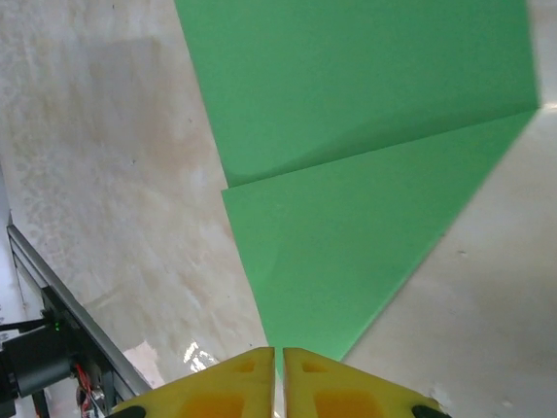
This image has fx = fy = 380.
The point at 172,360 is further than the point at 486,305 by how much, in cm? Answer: 15.1 cm
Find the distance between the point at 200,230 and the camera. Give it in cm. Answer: 18.9 cm
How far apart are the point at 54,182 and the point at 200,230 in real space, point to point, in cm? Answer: 24.7 cm
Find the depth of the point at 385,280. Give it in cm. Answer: 11.7 cm
